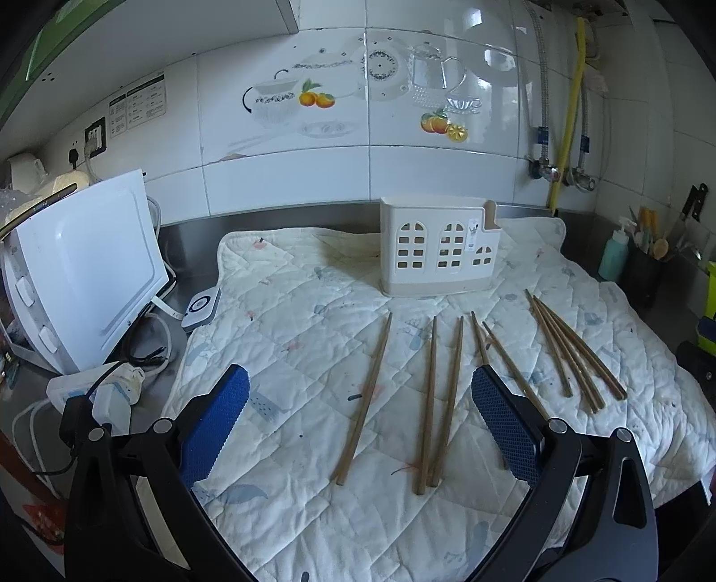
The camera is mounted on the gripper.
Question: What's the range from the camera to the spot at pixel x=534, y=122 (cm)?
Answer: Approximately 44.2 cm

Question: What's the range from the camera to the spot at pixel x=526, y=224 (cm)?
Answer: Approximately 52.9 cm

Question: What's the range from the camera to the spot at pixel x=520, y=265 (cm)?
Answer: Approximately 51.5 cm

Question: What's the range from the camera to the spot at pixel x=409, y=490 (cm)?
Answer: Approximately 17.5 cm

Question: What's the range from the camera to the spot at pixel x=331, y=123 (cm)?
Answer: Approximately 43.5 cm

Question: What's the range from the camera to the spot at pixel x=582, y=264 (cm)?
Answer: Approximately 53.7 cm

